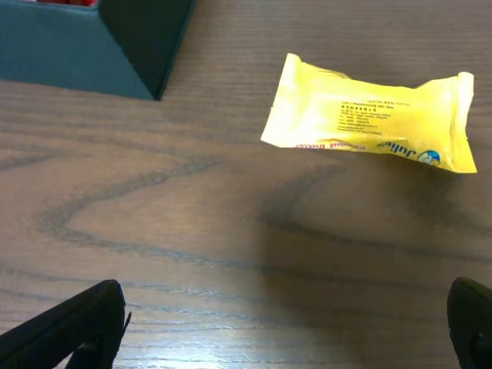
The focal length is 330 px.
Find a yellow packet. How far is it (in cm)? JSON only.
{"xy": [337, 113], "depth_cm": 20.2}
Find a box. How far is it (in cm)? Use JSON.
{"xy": [100, 47], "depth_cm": 18.4}
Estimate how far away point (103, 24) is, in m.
0.165
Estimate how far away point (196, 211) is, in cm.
20.7
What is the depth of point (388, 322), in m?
0.183
